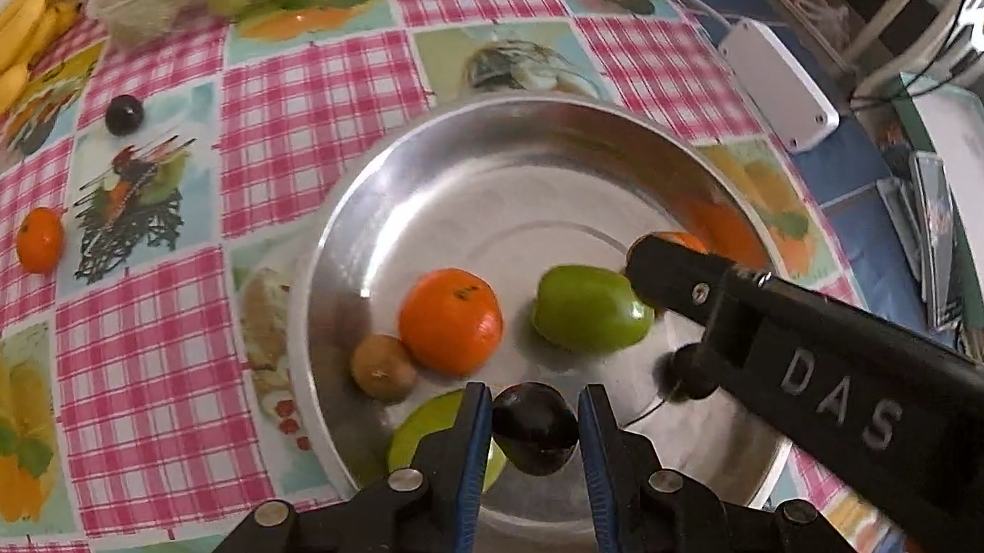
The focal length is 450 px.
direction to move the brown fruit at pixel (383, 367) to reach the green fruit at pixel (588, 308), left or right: right
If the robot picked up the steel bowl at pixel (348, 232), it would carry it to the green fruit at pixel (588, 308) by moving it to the right in the frame.
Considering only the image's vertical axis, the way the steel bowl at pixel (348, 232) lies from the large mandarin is up.
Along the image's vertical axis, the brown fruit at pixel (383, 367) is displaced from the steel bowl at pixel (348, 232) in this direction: down.
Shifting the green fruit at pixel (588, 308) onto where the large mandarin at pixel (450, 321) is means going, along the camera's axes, 52 mm to the left, 3 mm down and 18 mm back.
